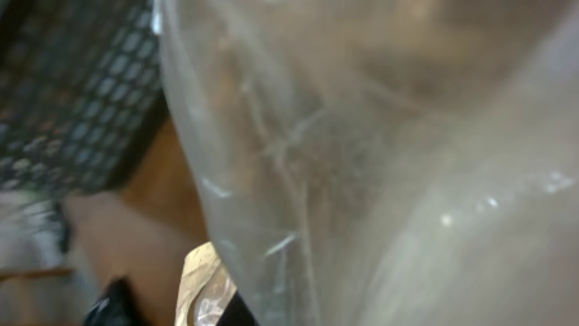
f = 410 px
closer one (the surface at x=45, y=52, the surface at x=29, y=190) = the surface at x=45, y=52
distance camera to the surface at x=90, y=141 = 24 inches
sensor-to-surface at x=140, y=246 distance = 25 inches
